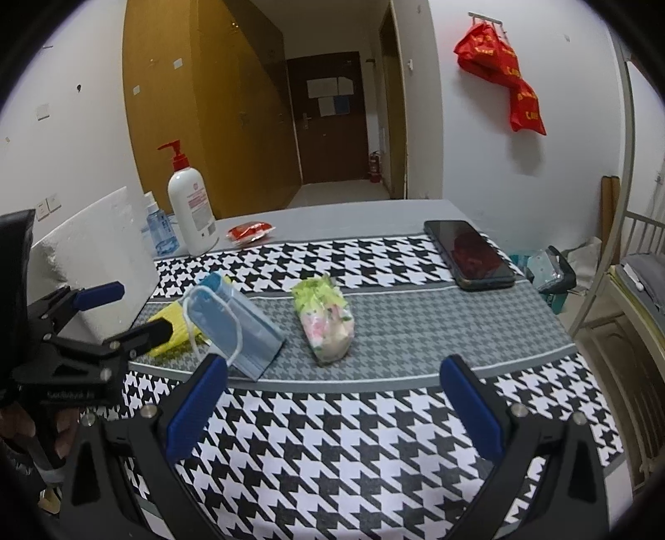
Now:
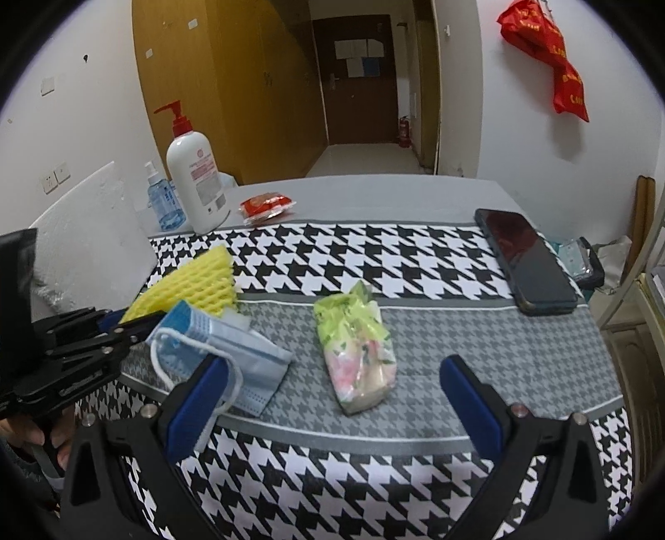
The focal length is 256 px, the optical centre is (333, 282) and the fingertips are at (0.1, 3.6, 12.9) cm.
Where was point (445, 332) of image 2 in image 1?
[395, 307]
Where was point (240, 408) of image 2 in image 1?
[236, 368]
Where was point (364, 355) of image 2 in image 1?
[329, 314]
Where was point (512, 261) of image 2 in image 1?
[454, 255]
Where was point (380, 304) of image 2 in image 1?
[343, 292]
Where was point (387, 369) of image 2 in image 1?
[347, 323]
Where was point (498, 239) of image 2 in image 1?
[442, 241]
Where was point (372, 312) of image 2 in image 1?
[335, 291]
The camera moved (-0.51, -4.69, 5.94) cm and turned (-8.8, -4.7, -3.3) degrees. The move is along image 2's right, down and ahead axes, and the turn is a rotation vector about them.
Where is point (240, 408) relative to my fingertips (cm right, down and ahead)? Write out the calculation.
In image 1: (236, 368)
Lens distortion: too large to triangulate
Depth ~ 13.7 cm
Right of the camera ~ -5.8 cm
Down from the camera ~ 7.8 cm
Offset = (right, down, depth) - fingertips = (-5.8, 7.8, 13.7) - (0.1, 3.6, 12.9) = (-5.9, 4.2, 0.8) cm
Between the fingers? no
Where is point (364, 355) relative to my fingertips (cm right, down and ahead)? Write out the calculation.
In image 1: (329, 314)
Lens distortion: small
Corrected for the turn = (329, 314) rotated by (8.8, 4.7, 3.3) degrees = (349, 275)
Parallax in y = 275 - 355 = -80 px
Pixels from centre = 275 - 282 = -7 px
Depth = (focal length * move down - pixels from centre * move ahead) / parallax = (256 * (-4.69) - (-7) * 5.94) / (-80) = (-1200.64 - (-41.58)) / (-80) = -1159.06 / (-80) = 14.5 cm
Right of the camera ~ 1.8 cm
Down from the camera ~ 4.3 cm
Offset = (right, down, depth) - fingertips = (1.8, 4.3, 14.5) - (0.1, 3.6, 12.9) = (1.7, 0.7, 1.6) cm
Between the fingers? maybe
